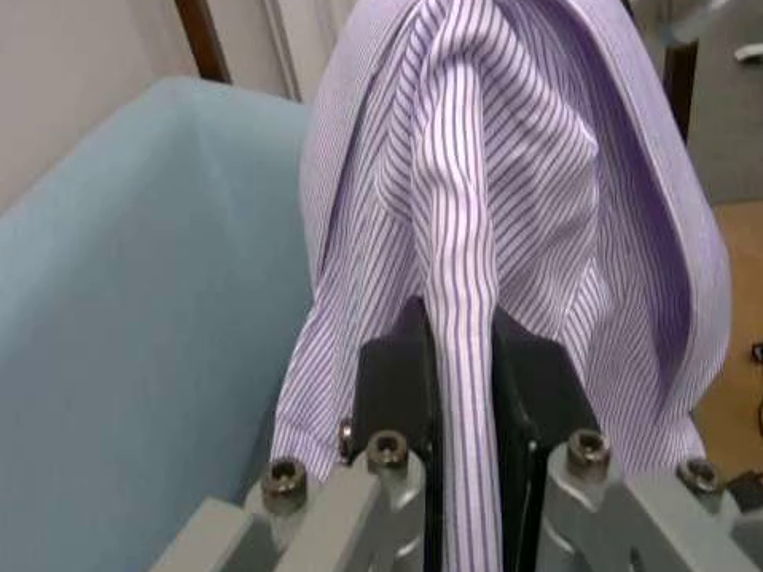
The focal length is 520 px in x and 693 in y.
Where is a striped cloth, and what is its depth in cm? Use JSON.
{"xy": [454, 203], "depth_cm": 13.4}
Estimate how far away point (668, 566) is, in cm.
7.1
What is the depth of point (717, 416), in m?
1.094
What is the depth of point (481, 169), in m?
0.138
